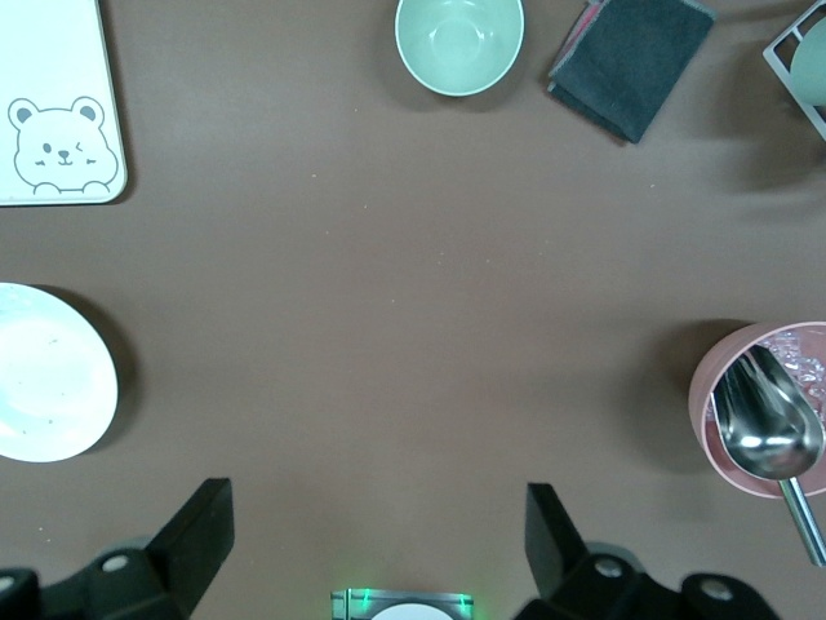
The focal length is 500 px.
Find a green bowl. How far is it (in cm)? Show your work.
Position in the image: (460, 45)
Edge pixels: (398, 48), (519, 48)
Apparent size = 519 - 398 = 121 px
Actual size: about 12.0 cm
Distance from the camera = focal length * actual size / apparent size = 500 * 12.0 / 121 = 49.6 cm
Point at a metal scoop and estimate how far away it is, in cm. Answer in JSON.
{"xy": [769, 426], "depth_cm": 53.5}
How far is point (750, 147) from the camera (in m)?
0.54
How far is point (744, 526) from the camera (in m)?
0.65
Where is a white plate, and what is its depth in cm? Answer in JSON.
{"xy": [58, 380], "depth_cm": 61.5}
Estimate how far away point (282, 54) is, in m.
0.52
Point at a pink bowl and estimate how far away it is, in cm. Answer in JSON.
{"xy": [736, 342], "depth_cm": 53.5}
